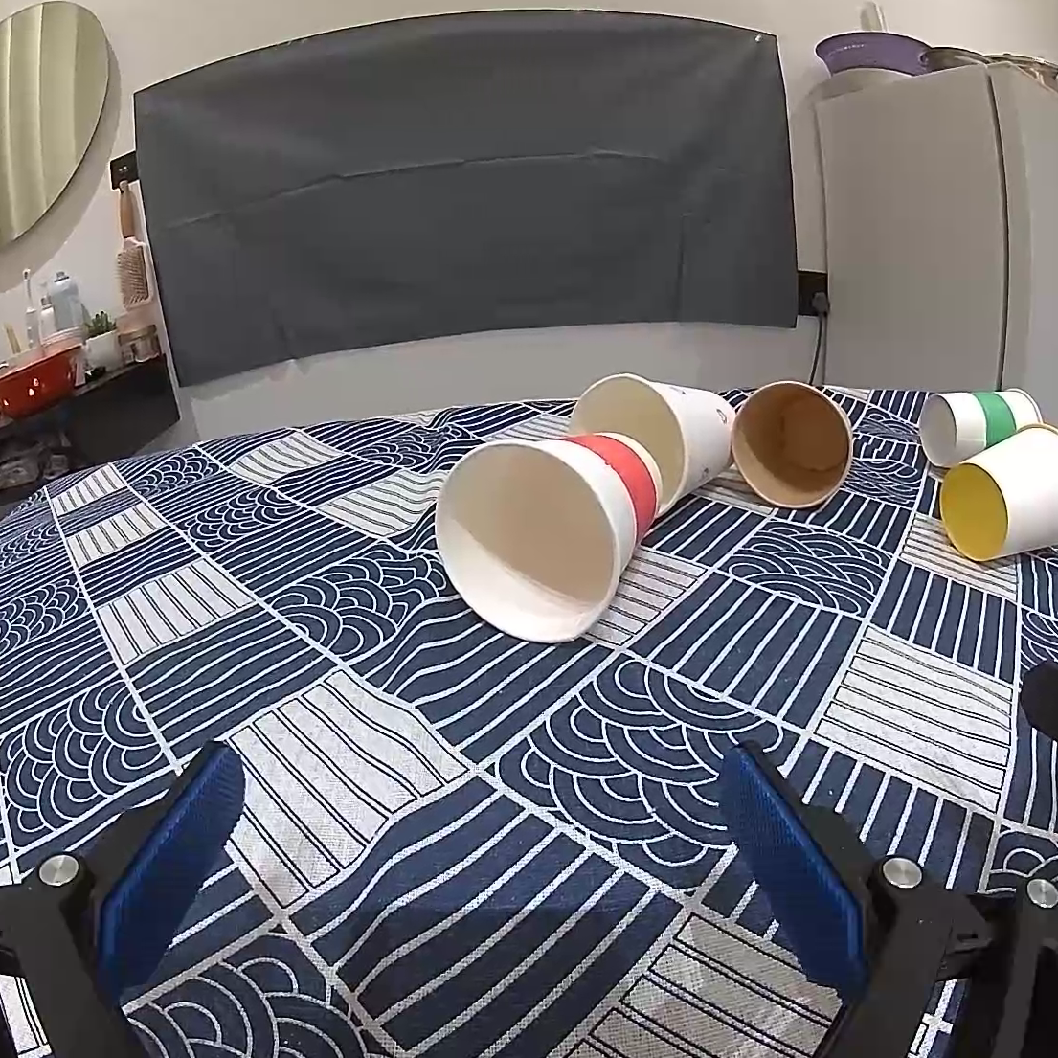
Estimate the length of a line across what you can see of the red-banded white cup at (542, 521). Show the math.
Real size ~ 7.2 cm
Opposite edges: (449, 474), (626, 565)
Apparent size = sqrt((626 - 449)**2 + (565 - 474)**2) = 199 px
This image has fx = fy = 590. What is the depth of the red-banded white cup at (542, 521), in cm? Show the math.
Depth = focal length * real size / apparent size = 590 * 7.2 / 199 = 21.3 cm
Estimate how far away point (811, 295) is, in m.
0.892
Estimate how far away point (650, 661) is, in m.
0.205
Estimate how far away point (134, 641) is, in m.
0.243
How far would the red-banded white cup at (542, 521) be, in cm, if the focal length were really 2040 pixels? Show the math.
Depth = focal length * real size / apparent size = 2040 * 7.2 / 199 = 73.8 cm
